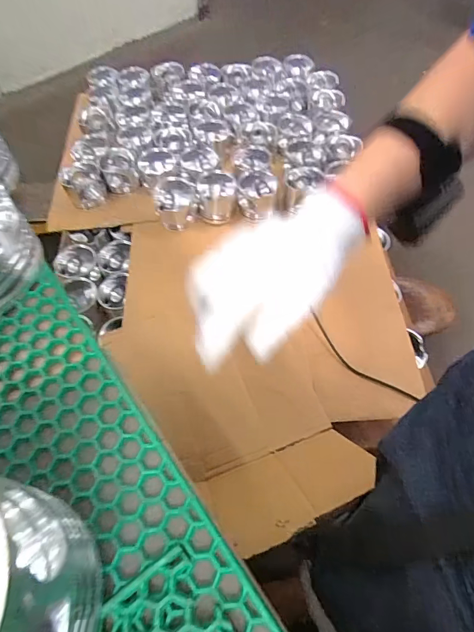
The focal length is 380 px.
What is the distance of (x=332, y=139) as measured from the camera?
92.5 centimetres

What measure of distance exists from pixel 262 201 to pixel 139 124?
15.16 inches

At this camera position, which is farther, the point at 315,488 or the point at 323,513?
the point at 315,488

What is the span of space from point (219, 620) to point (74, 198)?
2.929 feet

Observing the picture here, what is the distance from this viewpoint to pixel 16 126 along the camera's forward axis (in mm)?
1502

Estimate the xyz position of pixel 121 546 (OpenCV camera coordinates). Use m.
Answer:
(-0.049, 0.098, 0.164)

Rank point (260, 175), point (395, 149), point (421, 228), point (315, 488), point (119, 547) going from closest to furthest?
point (119, 547) → point (395, 149) → point (421, 228) → point (315, 488) → point (260, 175)

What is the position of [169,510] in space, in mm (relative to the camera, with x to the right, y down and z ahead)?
(-30, 86, 169)

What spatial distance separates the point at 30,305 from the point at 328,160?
818 mm

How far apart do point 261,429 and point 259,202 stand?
47.2 cm

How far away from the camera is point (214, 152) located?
89.7 centimetres

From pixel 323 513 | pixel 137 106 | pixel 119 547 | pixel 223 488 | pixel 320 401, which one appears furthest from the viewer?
pixel 137 106

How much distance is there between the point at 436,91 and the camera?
0.302 metres

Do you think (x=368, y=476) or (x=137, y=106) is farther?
(x=137, y=106)

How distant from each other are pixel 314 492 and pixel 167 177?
0.666 metres

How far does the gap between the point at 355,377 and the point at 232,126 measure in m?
0.697

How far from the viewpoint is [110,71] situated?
106.4cm

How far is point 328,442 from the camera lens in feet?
1.942

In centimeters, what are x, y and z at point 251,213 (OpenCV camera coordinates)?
(3.3, -22.8, 84.9)

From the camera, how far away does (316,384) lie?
0.660m

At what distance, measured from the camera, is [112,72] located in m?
1.060

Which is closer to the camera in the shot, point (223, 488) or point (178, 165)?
point (223, 488)

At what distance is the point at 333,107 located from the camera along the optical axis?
3.259ft
